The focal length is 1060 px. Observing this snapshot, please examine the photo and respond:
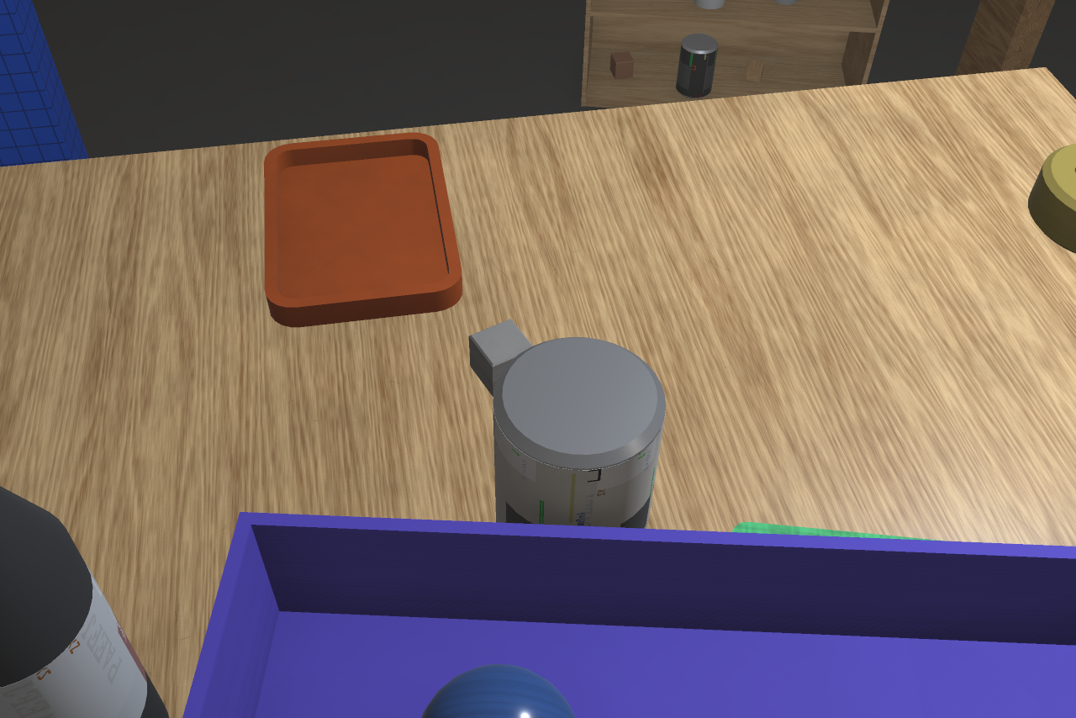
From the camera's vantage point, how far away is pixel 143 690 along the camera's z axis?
425mm

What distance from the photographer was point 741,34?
2254 mm

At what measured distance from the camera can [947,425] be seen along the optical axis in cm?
58.3

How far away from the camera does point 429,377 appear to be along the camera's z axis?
1.977 feet

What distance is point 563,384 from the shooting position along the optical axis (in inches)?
17.85

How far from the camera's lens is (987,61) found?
1716mm

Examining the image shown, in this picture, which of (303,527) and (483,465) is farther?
(483,465)

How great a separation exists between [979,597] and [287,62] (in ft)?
6.848

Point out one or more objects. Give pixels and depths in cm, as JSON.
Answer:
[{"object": "block", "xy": [495, 351], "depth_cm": 58.0}]

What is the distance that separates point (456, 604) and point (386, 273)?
0.803ft

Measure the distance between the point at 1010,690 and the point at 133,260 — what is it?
546mm

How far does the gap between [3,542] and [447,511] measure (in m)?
0.242

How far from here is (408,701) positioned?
1.532 feet

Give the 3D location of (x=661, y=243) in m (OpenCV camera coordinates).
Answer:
(0.080, -0.075, 0.684)

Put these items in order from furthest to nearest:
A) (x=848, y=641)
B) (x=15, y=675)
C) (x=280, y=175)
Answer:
(x=280, y=175) → (x=848, y=641) → (x=15, y=675)

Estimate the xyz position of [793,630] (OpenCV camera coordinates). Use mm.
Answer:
(118, 126, 490)

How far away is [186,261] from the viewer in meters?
0.666

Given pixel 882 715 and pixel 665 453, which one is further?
pixel 665 453
